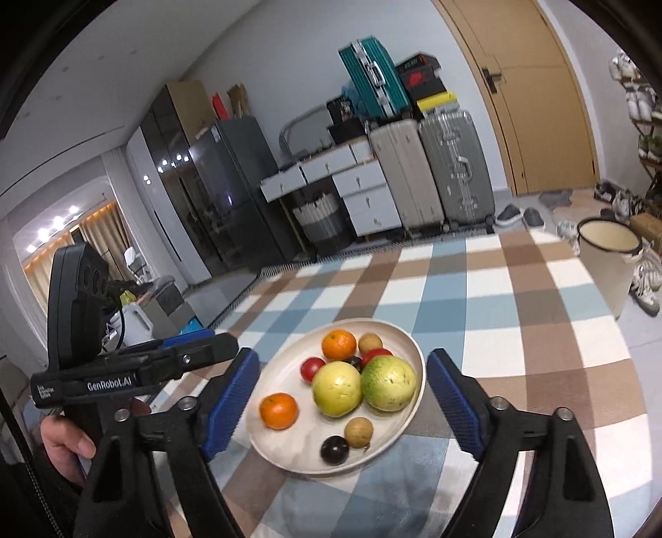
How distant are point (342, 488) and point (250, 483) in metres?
0.100

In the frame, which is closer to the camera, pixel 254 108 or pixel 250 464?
pixel 250 464

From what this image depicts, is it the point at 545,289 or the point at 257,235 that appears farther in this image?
the point at 257,235

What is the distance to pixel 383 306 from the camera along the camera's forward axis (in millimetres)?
370

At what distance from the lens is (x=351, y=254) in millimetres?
1881

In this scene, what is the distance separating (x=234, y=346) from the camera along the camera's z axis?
161 mm

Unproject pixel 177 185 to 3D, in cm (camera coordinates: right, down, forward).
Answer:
(-186.2, -114.0, 224.6)

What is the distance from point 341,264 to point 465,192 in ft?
3.993

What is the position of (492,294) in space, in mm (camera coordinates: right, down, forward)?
(197, 10, 292)

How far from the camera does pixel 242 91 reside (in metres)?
1.799

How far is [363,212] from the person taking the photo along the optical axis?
174.4cm

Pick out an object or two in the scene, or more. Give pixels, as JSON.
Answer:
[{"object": "pale bucket", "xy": [606, 265]}]

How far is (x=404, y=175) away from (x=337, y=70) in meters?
1.136

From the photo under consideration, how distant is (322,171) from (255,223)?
801 mm

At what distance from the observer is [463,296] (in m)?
0.315

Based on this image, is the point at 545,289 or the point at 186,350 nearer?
the point at 186,350

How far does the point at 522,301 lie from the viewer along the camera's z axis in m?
0.255

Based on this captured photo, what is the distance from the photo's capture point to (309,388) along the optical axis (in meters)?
0.277
